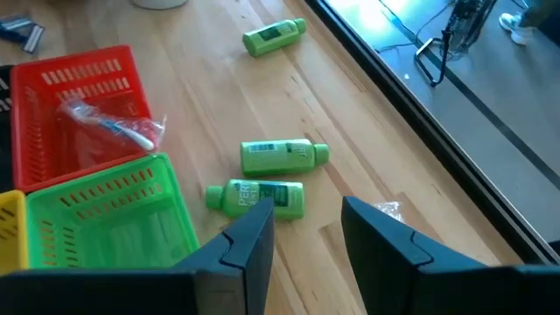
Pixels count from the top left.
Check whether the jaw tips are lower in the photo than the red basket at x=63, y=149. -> yes
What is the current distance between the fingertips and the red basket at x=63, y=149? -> 32.0 centimetres
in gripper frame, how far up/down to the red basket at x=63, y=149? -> down: 4.3 centimetres
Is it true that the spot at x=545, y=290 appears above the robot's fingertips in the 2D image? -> no
